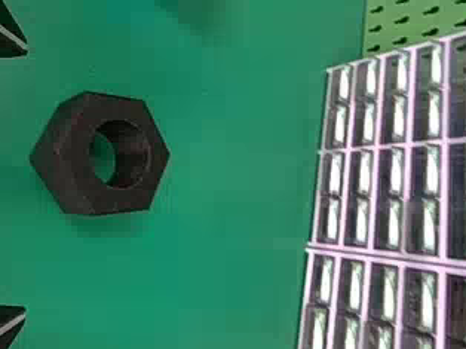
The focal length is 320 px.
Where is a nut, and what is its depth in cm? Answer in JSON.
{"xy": [60, 159], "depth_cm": 20.2}
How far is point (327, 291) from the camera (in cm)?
48.3
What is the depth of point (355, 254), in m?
0.471
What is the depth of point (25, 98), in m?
0.233
